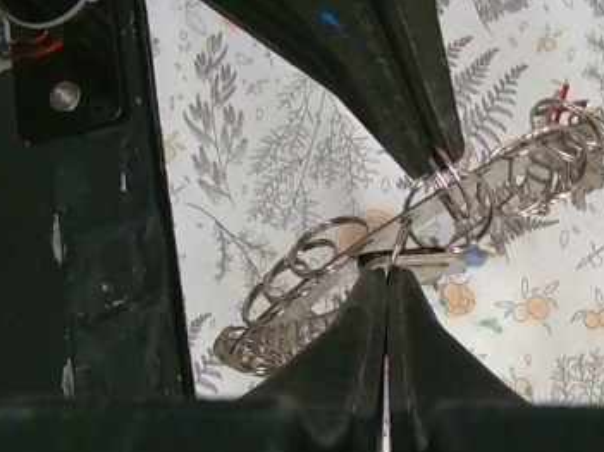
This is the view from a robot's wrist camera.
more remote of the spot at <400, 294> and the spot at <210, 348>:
spot at <210, 348>
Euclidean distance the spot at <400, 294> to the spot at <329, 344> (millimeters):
28
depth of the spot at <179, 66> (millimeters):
435
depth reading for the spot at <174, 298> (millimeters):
410
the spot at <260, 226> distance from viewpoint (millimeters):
404
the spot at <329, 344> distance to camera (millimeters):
100
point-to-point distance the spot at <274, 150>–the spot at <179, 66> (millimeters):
85
